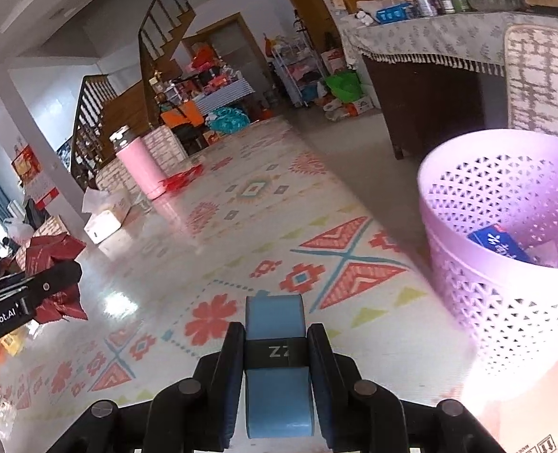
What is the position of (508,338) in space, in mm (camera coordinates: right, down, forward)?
(175, 79, 157)

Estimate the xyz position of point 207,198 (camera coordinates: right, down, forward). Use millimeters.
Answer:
(-117, -46, 470)

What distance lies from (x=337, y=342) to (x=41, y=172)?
3336 mm

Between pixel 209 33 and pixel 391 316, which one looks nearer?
pixel 391 316

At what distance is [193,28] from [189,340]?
5348 mm

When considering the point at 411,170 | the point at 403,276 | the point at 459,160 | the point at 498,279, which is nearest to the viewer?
the point at 498,279

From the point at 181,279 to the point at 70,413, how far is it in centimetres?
20.9

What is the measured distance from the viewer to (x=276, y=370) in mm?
97

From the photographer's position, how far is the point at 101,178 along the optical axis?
1.07 m

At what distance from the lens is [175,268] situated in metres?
0.34

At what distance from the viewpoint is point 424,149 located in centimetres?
143.6

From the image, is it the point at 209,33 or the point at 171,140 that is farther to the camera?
the point at 209,33

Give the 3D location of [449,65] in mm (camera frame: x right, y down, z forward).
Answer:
(627, -615, 828)

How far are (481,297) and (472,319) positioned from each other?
32mm

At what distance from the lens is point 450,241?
169mm

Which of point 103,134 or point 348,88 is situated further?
point 103,134

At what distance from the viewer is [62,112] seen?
13.026ft

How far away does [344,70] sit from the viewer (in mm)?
3097

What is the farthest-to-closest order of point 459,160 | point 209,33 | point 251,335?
point 209,33
point 459,160
point 251,335

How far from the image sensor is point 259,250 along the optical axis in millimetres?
286

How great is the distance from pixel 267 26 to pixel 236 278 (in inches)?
203.15

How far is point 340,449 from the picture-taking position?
5.7 centimetres

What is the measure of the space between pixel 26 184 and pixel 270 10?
172.26 inches
